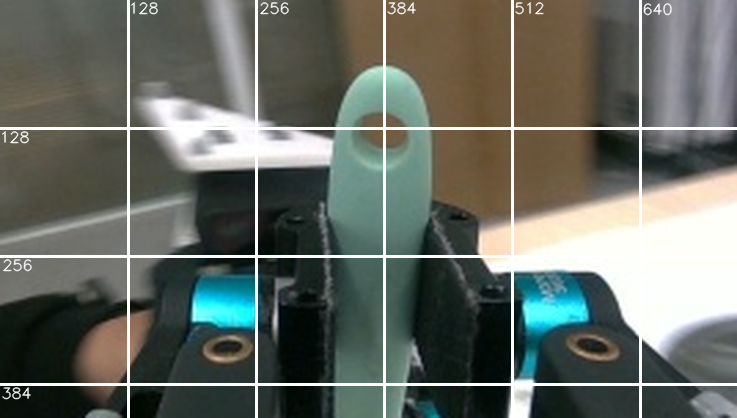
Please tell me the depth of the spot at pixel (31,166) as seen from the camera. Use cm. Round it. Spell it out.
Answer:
Two hundred thirty-eight centimetres
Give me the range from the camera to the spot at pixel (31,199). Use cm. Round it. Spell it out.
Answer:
Two hundred forty-three centimetres
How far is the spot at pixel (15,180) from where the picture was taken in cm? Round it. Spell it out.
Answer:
Two hundred thirty-nine centimetres
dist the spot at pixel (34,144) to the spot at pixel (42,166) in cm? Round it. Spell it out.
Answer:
Ten centimetres
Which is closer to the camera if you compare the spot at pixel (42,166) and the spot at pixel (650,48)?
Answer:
The spot at pixel (650,48)
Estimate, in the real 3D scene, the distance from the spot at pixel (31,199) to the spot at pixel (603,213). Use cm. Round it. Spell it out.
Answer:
Two hundred forty-five centimetres
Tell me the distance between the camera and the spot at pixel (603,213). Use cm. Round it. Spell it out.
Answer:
Sixty-five centimetres
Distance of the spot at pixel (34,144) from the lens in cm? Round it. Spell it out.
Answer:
Two hundred thirty-six centimetres
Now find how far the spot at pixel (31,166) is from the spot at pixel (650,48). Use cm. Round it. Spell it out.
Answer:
Two hundred thirty-six centimetres
